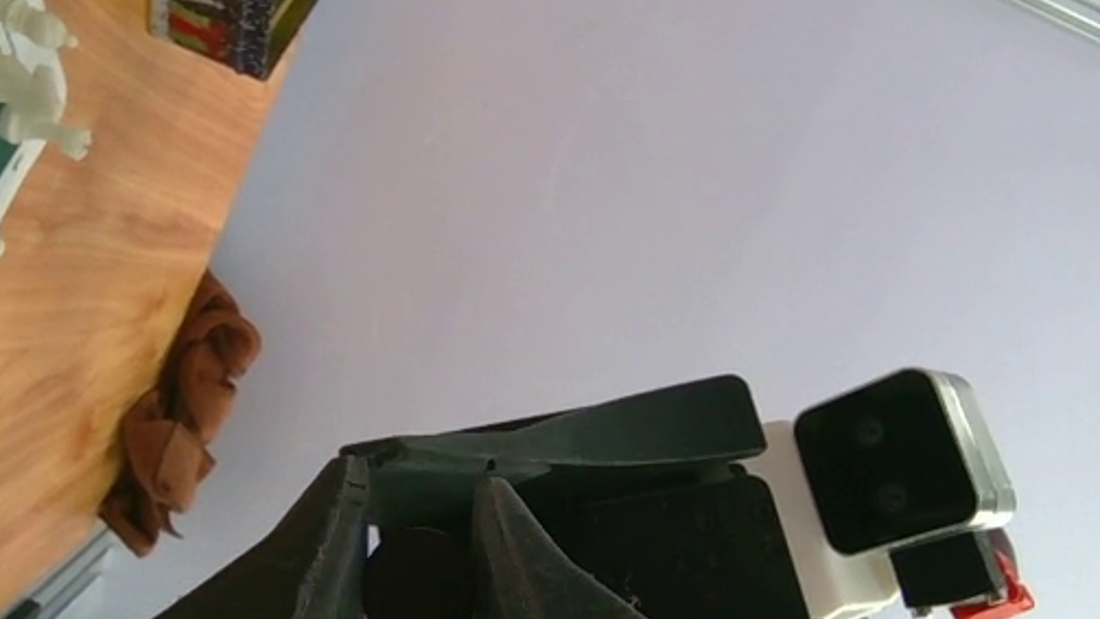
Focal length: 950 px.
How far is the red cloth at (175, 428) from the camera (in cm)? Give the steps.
Actual span ≈ 19.8 cm
Edge pixels: (118, 533), (240, 311)
Span in pixels = sqrt((240 - 118)^2 + (533 - 311)^2) = 253 px
Depth = focal length * actual span / span in pixels = 950 * 19.8 / 253 = 74.3 cm
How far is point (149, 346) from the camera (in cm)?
67.5
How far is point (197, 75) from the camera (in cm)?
52.0
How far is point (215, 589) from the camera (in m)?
0.091
